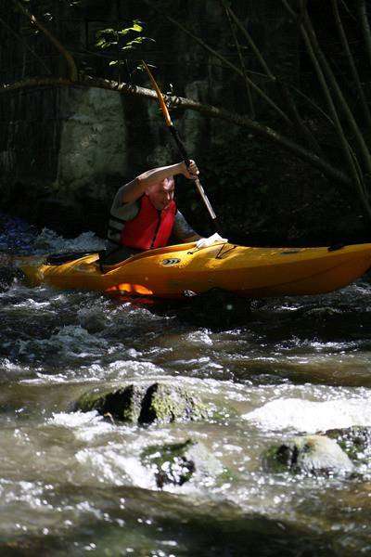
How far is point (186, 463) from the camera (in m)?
5.340
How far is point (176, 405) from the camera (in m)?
6.336
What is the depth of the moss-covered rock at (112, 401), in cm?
641.0
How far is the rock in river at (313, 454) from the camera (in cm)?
535.2
